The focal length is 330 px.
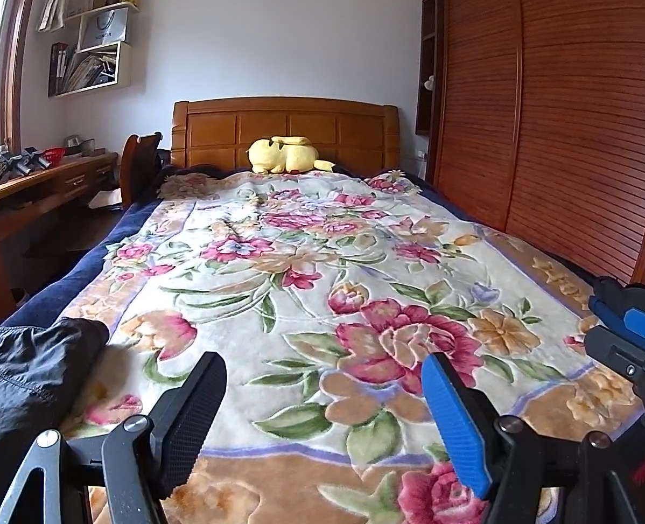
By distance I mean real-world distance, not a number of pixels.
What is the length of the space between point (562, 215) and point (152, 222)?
1422 mm

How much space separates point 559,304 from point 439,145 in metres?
1.283

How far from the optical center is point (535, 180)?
39.40 inches

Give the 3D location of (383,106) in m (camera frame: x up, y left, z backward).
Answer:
(0.983, -0.381, -1.913)

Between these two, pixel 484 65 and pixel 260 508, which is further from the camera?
pixel 484 65

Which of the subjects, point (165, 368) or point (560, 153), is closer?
point (165, 368)

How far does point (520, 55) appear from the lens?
94.0 centimetres

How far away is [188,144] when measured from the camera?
68.87 inches

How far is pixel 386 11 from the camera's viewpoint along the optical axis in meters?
1.675

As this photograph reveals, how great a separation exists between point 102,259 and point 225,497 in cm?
76.9

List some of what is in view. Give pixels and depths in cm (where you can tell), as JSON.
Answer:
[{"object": "floral blanket", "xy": [332, 246], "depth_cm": 92.4}, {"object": "folded black garment", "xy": [4, 397]}, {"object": "slatted wardrobe", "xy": [563, 101], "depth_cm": 79.4}, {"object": "yellow plush toy", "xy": [284, 155], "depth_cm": 165.6}, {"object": "wooden headboard", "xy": [284, 128], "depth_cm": 183.1}]

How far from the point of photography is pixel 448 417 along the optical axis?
9.0 centimetres

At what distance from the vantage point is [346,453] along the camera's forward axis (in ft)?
1.056

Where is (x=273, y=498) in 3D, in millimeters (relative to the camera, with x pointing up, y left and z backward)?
(-227, 48, -258)

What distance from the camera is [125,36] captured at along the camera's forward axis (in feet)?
4.496

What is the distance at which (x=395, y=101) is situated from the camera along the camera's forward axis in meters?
1.947

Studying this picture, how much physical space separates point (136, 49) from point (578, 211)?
2.405 meters

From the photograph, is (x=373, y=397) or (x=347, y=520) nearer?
(x=347, y=520)
